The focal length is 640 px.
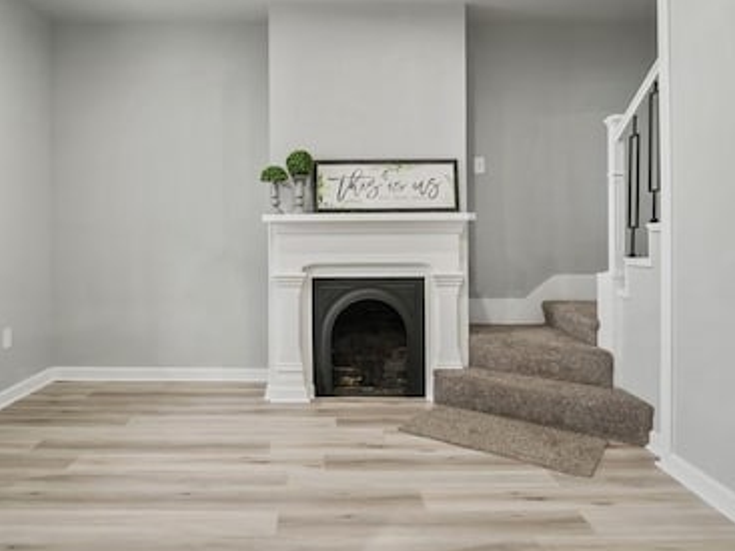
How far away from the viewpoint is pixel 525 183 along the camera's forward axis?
15.3 ft

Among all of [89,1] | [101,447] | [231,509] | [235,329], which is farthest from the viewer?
[235,329]

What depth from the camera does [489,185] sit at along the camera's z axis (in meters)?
4.67

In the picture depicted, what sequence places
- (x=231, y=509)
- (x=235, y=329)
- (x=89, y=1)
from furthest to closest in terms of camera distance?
(x=235, y=329), (x=89, y=1), (x=231, y=509)

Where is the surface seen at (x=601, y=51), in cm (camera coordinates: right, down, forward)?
(167, -162, 461)

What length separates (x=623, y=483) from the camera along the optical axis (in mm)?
2812

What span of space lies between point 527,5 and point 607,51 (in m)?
0.88

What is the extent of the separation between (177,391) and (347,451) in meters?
1.59

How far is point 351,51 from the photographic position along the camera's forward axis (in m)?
4.03

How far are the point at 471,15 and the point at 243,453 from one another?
3.15 metres

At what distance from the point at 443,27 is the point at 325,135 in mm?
1029

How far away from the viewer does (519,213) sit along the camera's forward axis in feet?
15.4

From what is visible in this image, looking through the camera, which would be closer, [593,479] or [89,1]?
[593,479]

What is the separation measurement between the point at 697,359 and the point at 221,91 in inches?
131

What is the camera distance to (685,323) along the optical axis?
2859 millimetres

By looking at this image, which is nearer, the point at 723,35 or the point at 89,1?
the point at 723,35

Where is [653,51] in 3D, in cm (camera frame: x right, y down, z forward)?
(205, -162, 465)

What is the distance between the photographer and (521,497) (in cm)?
264

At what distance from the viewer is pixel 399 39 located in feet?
13.2

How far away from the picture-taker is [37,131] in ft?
13.4

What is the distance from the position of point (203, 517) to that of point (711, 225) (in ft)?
7.45

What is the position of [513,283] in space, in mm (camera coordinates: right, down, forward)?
(1041, 45, 4719)

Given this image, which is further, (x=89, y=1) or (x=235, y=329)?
(x=235, y=329)
